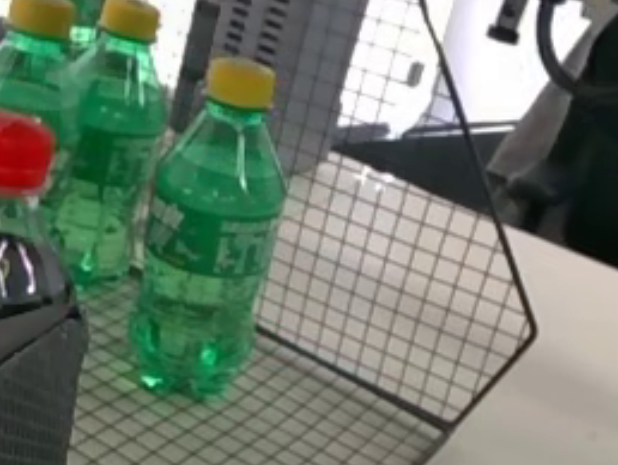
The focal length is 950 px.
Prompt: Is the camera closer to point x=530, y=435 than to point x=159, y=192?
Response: no

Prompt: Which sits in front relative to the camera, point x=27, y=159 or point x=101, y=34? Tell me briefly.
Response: Point x=27, y=159 is closest.

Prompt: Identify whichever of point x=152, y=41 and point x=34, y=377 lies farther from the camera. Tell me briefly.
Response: Point x=152, y=41, I'd say.

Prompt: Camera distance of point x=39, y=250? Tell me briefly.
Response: Roughly 28.1 centimeters from the viewpoint.

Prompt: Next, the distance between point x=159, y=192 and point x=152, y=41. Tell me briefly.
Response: My estimate is 10.1 centimeters.

